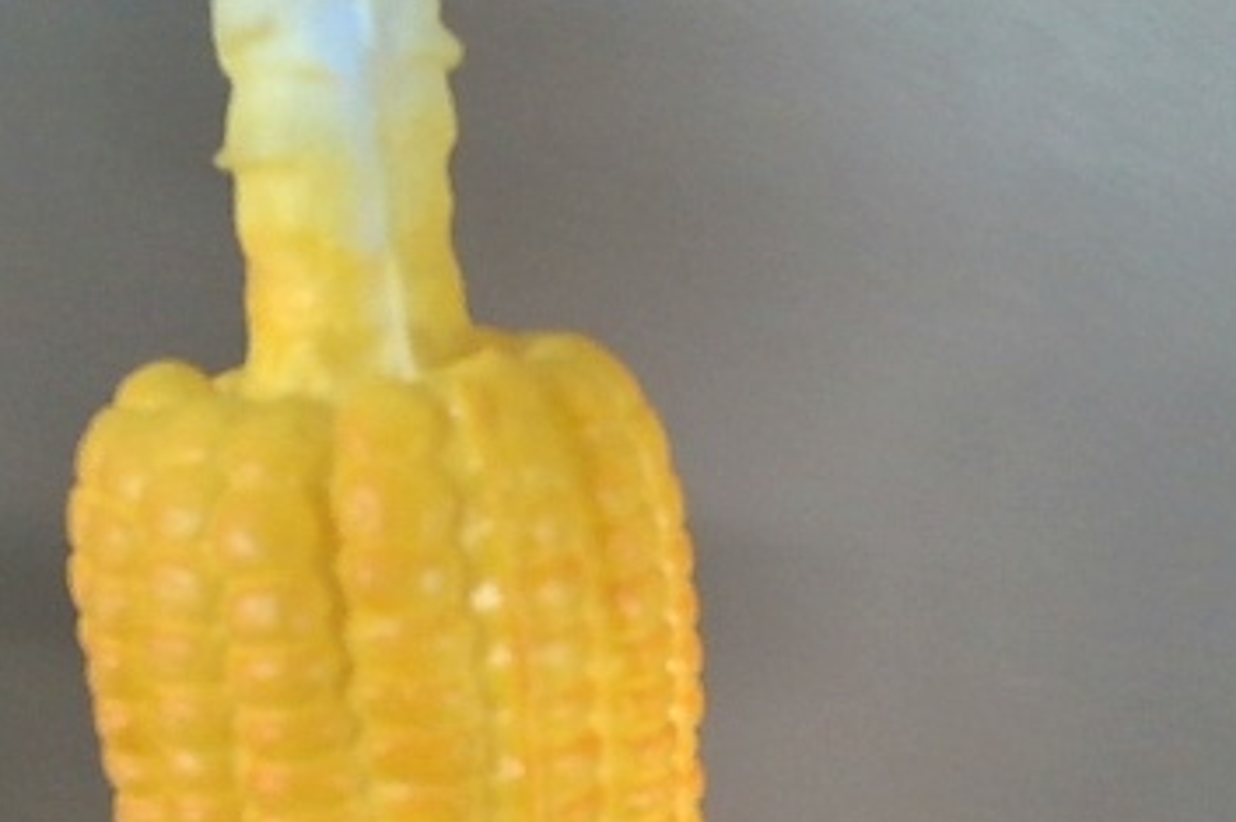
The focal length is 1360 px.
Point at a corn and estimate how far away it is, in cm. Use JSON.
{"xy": [386, 561], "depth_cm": 9.4}
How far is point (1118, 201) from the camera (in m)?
0.230
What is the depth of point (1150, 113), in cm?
22.4
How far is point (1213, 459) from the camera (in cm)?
24.6
